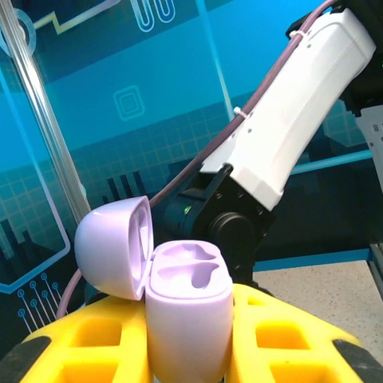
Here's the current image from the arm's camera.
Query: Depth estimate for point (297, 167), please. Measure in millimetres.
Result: 705 millimetres
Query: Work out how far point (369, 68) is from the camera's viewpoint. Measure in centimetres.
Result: 29.4 centimetres
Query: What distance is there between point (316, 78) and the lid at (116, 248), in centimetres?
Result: 24.8 centimetres
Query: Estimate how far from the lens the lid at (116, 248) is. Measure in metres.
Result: 0.066 metres
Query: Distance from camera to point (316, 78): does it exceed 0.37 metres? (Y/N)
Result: N
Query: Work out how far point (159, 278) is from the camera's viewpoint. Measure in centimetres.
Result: 6.9 centimetres
